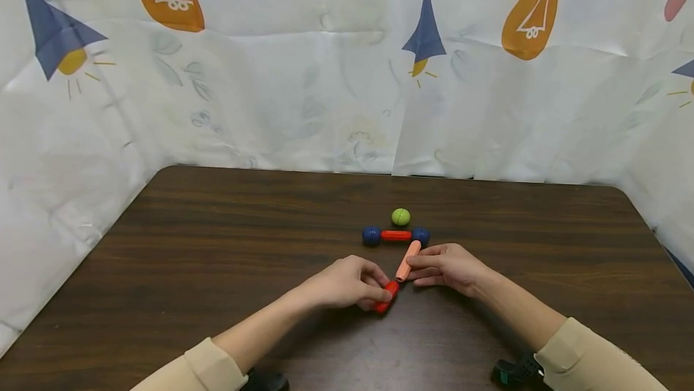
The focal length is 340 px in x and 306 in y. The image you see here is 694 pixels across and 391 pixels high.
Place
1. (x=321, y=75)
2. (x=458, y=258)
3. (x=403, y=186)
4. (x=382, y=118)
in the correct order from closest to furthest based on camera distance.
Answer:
(x=458, y=258), (x=321, y=75), (x=382, y=118), (x=403, y=186)

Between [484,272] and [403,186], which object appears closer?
[484,272]

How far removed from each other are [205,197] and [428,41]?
0.519 m

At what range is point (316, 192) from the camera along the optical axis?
0.717 metres

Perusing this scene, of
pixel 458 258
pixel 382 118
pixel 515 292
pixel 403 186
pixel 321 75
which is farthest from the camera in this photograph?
pixel 403 186

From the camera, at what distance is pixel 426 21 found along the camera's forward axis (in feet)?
1.511

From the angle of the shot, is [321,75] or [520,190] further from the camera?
[520,190]

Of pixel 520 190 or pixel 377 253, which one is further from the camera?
pixel 520 190

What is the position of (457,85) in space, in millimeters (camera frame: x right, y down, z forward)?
(196, -217, 569)

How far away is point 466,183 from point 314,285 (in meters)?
0.452

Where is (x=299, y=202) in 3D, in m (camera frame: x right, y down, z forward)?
(-0.090, 0.015, 0.691)

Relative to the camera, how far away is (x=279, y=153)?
72.5 cm

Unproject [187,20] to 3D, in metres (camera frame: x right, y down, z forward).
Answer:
(-0.238, -0.294, 0.536)

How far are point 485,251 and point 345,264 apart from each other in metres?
0.276

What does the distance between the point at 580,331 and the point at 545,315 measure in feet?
0.132

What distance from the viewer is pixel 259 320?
39.8cm

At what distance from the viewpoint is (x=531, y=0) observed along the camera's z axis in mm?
414

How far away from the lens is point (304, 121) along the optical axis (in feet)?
2.155

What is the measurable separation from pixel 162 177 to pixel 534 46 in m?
0.744

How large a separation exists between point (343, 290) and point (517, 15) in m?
0.481

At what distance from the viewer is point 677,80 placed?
0.511m

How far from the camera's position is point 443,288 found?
53.7 cm

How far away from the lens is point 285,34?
534 mm
